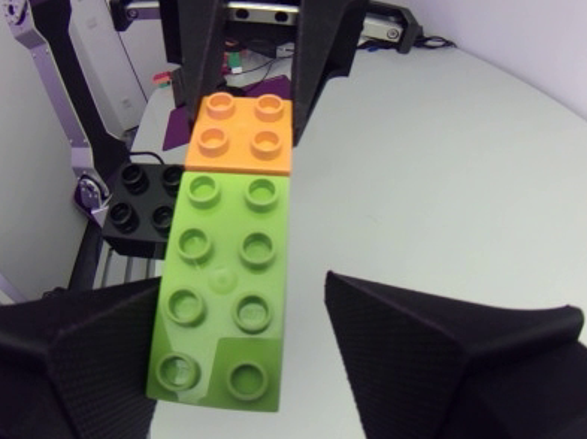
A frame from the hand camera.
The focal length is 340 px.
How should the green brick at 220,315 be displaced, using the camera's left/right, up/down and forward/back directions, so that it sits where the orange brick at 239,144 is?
right by 0.4 centimetres, then up by 4.5 centimetres, then forward by 1.9 centimetres
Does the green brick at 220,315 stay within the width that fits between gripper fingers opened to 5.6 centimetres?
yes
